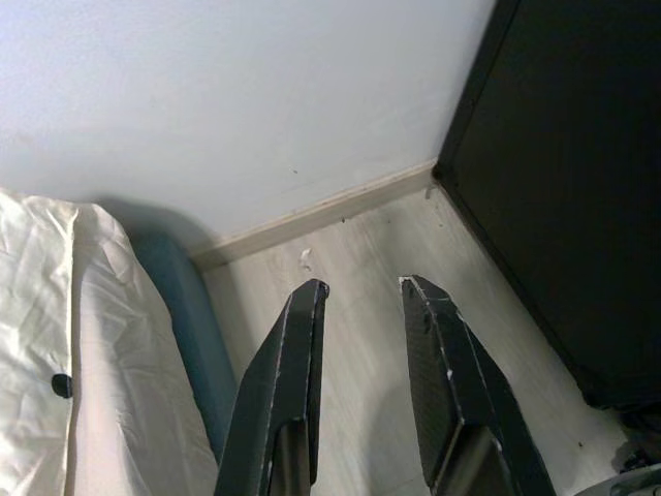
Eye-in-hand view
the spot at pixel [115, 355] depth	15 in
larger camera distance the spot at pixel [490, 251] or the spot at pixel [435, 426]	the spot at pixel [490, 251]
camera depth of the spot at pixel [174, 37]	16 in
